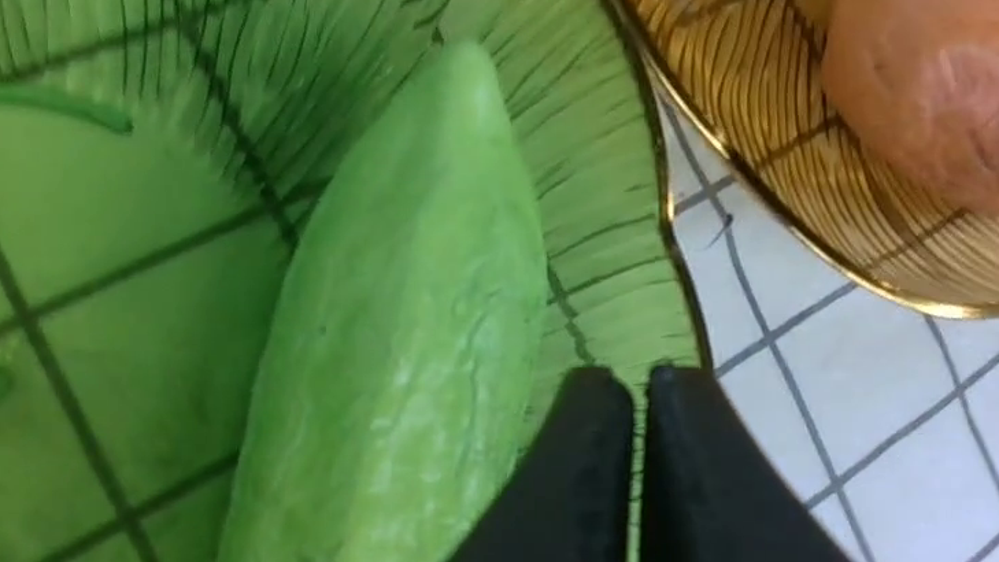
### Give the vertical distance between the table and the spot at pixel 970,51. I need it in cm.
5.3 centimetres.

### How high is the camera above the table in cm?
24.1 centimetres.

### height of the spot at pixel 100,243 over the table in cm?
0.0 centimetres.

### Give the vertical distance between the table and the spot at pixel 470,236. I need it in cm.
4.6 centimetres.

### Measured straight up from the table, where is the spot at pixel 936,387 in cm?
0.0 centimetres.

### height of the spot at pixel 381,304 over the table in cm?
4.4 centimetres.

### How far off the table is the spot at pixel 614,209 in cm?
2.8 centimetres.

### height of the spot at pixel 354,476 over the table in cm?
4.6 centimetres.

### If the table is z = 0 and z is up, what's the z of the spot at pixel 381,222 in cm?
4.0 centimetres.

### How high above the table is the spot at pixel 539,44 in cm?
2.8 centimetres.

